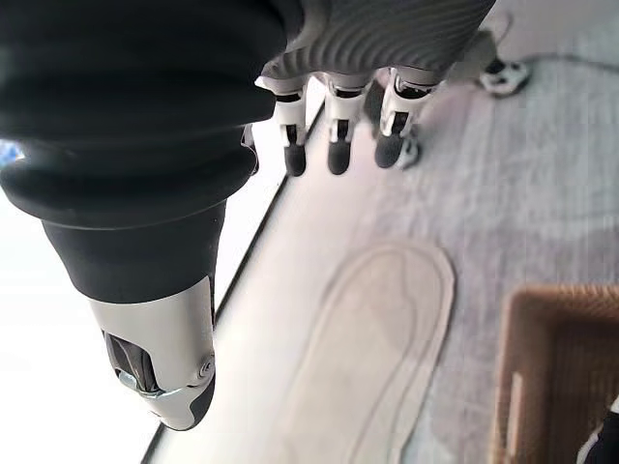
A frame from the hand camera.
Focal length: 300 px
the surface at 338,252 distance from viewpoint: 104.0 centimetres
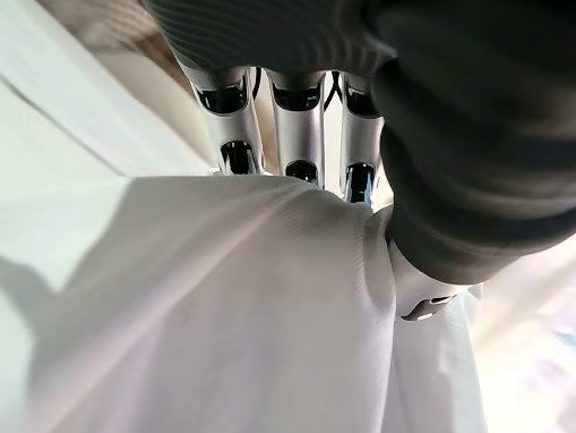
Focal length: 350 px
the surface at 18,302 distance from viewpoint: 10.6 centimetres
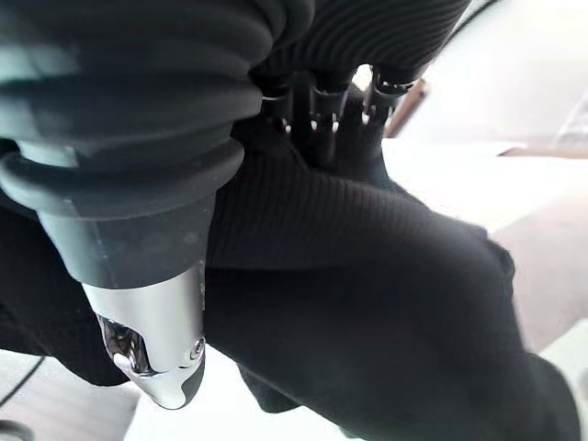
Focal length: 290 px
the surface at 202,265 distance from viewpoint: 7.5 centimetres
